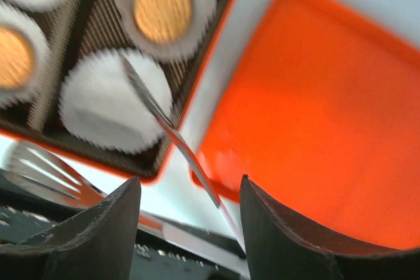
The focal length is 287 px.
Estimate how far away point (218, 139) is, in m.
0.28
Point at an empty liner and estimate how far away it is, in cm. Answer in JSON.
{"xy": [108, 100], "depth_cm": 25.9}
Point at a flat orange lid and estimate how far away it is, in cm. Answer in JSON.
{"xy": [340, 113], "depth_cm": 28.4}
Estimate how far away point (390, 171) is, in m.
0.31
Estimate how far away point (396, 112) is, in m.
0.29
